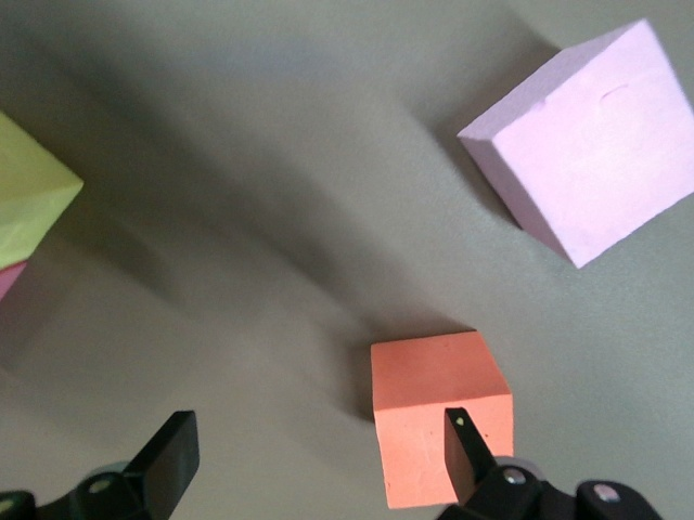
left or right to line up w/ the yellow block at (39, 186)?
Left, judging by the image.
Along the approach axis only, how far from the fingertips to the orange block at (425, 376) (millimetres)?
About 42 mm, forward only.
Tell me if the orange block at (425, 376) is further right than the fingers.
yes
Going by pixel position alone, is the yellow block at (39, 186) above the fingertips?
Yes.
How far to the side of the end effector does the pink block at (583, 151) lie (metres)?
Around 0.096 m right.
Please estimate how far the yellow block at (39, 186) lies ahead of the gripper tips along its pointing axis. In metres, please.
0.033 m more.
